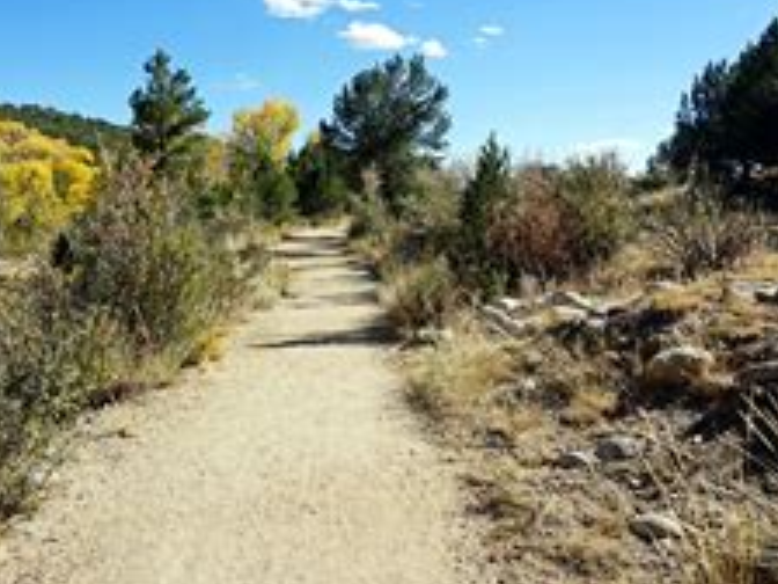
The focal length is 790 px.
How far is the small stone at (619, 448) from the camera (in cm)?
462.3
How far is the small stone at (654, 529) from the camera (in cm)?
366.2
